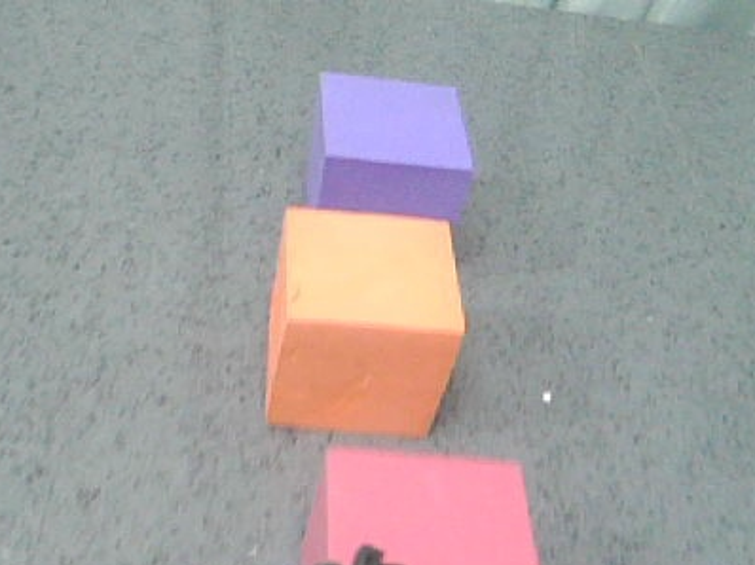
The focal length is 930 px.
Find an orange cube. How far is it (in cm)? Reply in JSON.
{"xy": [367, 330], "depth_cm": 31.2}
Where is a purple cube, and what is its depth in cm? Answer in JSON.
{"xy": [391, 143], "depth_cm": 38.0}
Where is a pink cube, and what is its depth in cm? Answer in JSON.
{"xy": [450, 520], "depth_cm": 26.3}
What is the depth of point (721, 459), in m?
0.375
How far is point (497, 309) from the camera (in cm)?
41.4
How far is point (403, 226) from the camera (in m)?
0.346
